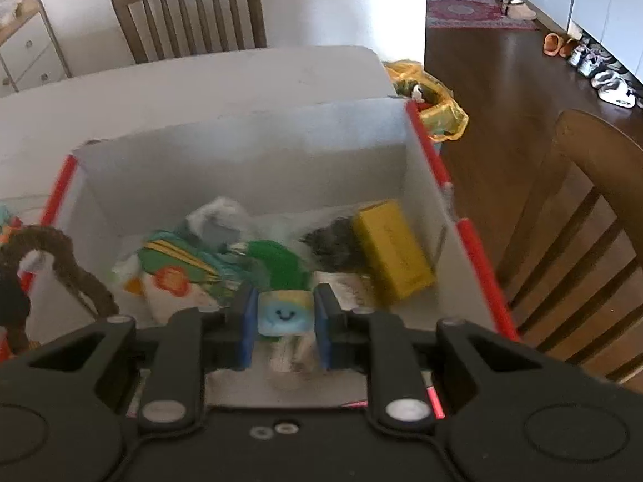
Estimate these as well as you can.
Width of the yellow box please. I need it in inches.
1.5 inches
